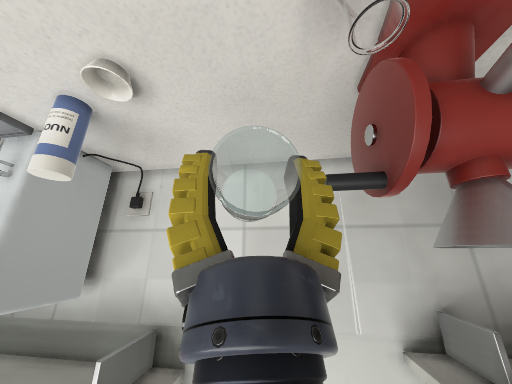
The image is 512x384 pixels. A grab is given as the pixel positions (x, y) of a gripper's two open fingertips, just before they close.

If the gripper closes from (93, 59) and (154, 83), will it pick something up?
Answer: No

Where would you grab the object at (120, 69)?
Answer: [[77, 55], [140, 88]]

